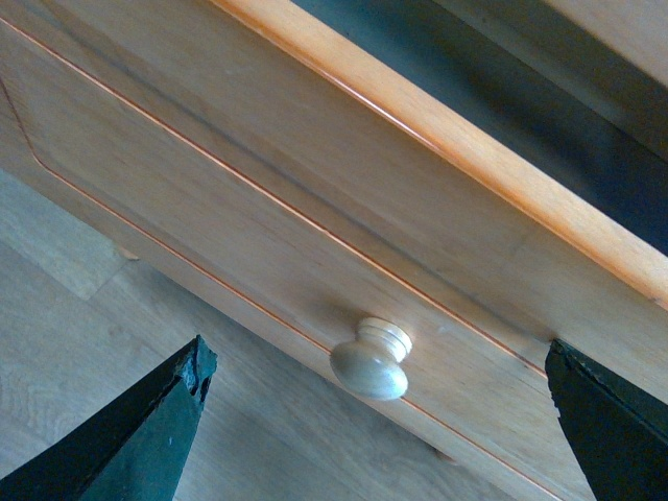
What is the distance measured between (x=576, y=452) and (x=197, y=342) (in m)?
0.085

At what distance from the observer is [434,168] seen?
0.222 ft

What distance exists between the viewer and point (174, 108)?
0.091m

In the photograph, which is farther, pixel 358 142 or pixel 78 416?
pixel 78 416

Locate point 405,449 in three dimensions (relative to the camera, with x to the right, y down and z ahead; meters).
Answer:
(0.078, 0.213, 0.455)

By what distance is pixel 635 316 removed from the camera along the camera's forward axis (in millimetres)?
80

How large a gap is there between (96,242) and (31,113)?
36.2cm

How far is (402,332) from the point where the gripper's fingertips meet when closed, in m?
0.019

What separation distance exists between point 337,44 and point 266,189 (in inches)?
1.58

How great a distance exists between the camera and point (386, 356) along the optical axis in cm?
10.8

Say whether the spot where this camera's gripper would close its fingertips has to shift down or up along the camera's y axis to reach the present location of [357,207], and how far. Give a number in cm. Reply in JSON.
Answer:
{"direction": "up", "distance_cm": 3.3}

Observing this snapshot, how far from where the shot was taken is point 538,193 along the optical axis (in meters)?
0.067

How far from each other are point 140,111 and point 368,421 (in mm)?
426

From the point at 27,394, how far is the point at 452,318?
0.421 m

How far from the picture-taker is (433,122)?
6.6cm

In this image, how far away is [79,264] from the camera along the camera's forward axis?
43.3cm

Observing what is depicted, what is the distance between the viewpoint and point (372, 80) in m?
0.065

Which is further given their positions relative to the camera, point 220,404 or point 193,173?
point 220,404

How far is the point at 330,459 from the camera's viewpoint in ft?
1.395

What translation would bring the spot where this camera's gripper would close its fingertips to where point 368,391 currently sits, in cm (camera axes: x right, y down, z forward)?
(0.2, 1.5, 1.4)

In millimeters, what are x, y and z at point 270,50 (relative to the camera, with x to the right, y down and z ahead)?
(-10, -32, 65)

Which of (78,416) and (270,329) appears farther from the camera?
(78,416)

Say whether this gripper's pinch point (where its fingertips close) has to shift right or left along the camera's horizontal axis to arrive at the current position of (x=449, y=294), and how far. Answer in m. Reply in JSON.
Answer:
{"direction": "right", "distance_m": 0.019}

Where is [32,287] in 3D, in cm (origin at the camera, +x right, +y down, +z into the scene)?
(-30.1, 3.2, 41.0)

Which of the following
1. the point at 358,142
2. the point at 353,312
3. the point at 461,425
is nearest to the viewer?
the point at 358,142

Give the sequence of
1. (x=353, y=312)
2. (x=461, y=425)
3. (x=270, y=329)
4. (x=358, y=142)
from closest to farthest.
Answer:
(x=358, y=142) < (x=353, y=312) < (x=461, y=425) < (x=270, y=329)

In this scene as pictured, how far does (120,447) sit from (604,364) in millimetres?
100
